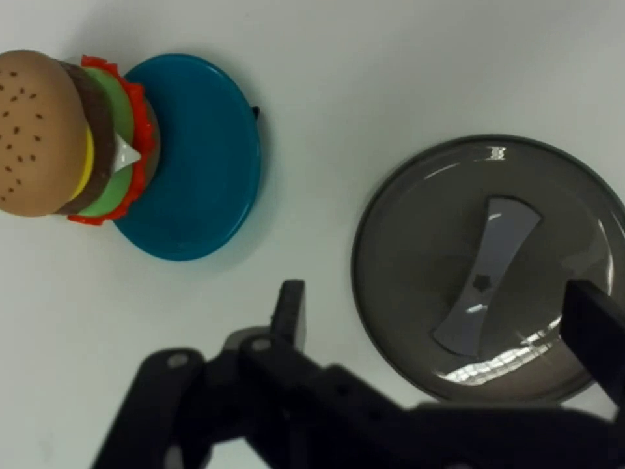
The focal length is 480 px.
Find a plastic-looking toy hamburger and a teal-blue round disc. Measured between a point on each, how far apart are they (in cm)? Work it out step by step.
Plastic-looking toy hamburger: at (19, 133), depth ≈ 18.1 cm
Teal-blue round disc: at (200, 157), depth ≈ 23.4 cm
Difference in the image plane ≈ 5.4 cm
Depth difference = 23.4 - 18.1 = 5.3 cm
Distance = sqrt(difference in the image plane^2 + depth difference^2) = sqrt(5.4^2 + 5.3^2) = 7.6 cm
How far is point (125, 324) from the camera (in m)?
0.266
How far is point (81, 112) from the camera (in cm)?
19.1
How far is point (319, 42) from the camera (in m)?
0.215
